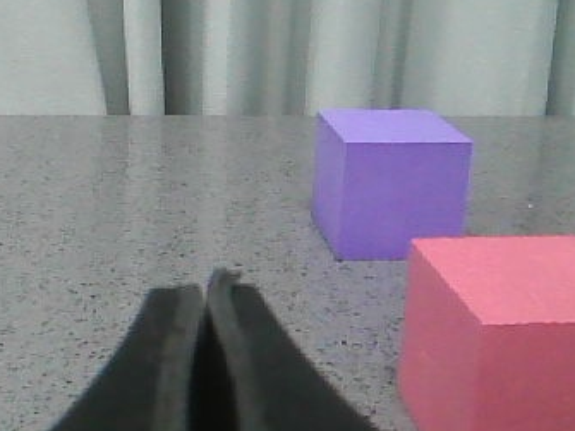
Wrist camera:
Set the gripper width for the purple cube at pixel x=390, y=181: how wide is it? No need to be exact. around 8cm
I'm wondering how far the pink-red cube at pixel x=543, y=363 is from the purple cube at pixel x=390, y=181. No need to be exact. around 17cm
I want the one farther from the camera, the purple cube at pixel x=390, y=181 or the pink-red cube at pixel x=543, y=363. the purple cube
